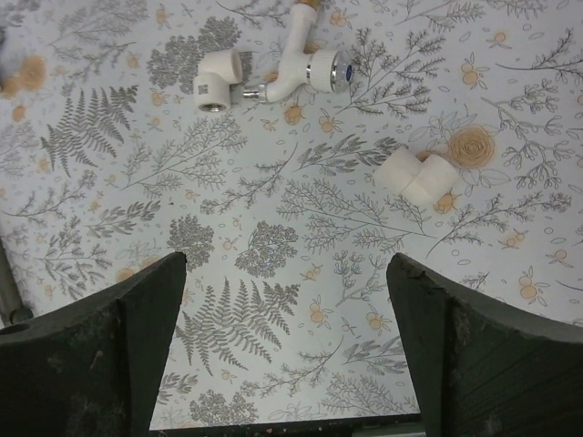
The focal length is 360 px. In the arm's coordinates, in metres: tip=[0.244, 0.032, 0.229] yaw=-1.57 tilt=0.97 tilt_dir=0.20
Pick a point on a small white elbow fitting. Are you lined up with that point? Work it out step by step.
Small white elbow fitting: pixel (422, 182)
Going straight down, the gripper lands at: (346, 248)
Gap right in the image ≈ 0.070 m
Gap up in the image ≈ 0.057 m
Image right, in the arm's axes = (cos(yaw), sin(yaw)) = (cos(-1.57), sin(-1.57)) = (0.001, -1.000)
Image up, in the arm's axes = (-sin(yaw), cos(yaw)) = (1.000, 0.001)
Move = gap right × image right + gap up × image up = 0.070 × (0.001, -1.000) + 0.057 × (1.000, 0.001) = (0.057, -0.070) m
Target = tip + move = (0.244, 0.032) + (0.057, -0.070) = (0.301, -0.038) m
Distance to move = √(0.057² + (-0.070)²) = 0.090 m
Lined up (within 0.02 m)? 0.090 ≥ 0.02, so no
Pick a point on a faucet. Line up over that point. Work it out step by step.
Faucet: pixel (326, 68)
Going straight down, the gripper lands at: (346, 248)
Gap right in the image ≈ -0.009 m
Gap up in the image ≈ 0.165 m
Image right, in the arm's axes = (cos(yaw), sin(yaw)) = (cos(-1.57), sin(-1.57)) = (0.001, -1.000)
Image up, in the arm's axes = (-sin(yaw), cos(yaw)) = (1.000, 0.001)
Move = gap right × image right + gap up × image up = -0.009 × (0.001, -1.000) + 0.165 × (1.000, 0.001) = (0.165, 0.009) m
Target = tip + move = (0.244, 0.032) + (0.165, 0.009) = (0.409, 0.041) m
Distance to move = √(0.165² + 0.009²) = 0.165 m
Lined up before the move (within 0.02 m)? 0.165 ≥ 0.02, so no
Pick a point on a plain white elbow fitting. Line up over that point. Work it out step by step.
Plain white elbow fitting: pixel (219, 67)
Going straight down, the gripper lands at: (346, 248)
Gap right in the image ≈ -0.117 m
Gap up in the image ≈ 0.182 m
Image right, in the arm's axes = (cos(yaw), sin(yaw)) = (cos(-1.57), sin(-1.57)) = (0.001, -1.000)
Image up, in the arm's axes = (-sin(yaw), cos(yaw)) = (1.000, 0.001)
Move = gap right × image right + gap up × image up = -0.117 × (0.001, -1.000) + 0.182 × (1.000, 0.001) = (0.182, 0.117) m
Target = tip + move = (0.244, 0.032) + (0.182, 0.117) = (0.426, 0.149) m
Distance to move = √(0.182² + 0.117²) = 0.216 m
Lined up before the move (within 0.02 m)? 0.216 ≥ 0.02, so no
